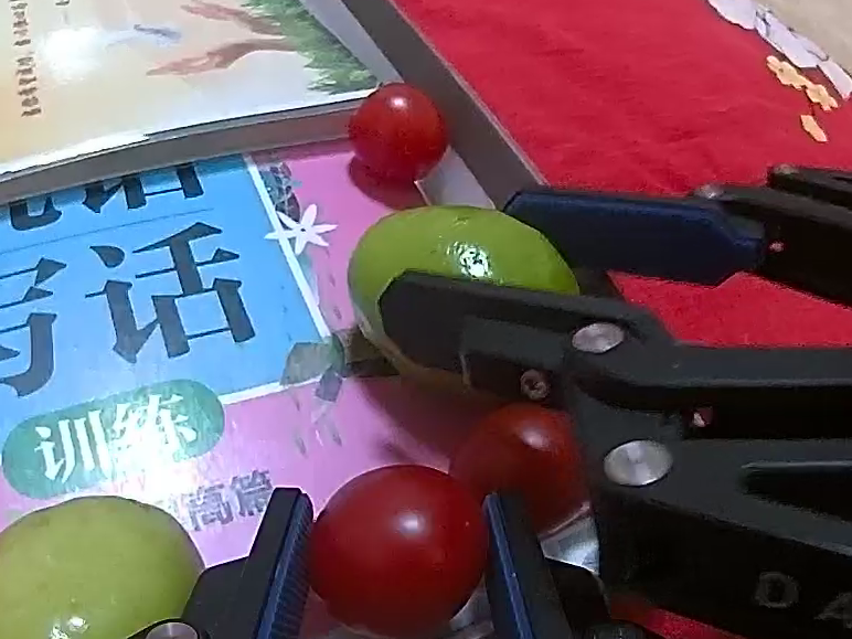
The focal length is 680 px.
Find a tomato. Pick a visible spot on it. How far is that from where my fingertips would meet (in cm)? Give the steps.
Where the fingertips would meet: at (402, 512), depth ~ 13.1 cm
Tomato: at (395, 547), depth ~ 10.1 cm
Forward = object depth - fingertip depth = 10.1 - 13.1 = -3.0 cm
Right of the fingertips ~ -0.1 cm
Down from the fingertips ~ -0.2 cm
Total distance = sqrt(forward**2 + right**2 + down**2) = sqrt((-3.0)**2 + (-0.1)**2 + (-0.2)**2) = 3.0 cm
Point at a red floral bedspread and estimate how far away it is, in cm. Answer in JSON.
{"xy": [616, 55], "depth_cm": 27.7}
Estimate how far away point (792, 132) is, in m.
0.28
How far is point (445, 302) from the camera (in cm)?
12.4
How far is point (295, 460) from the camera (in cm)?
14.5
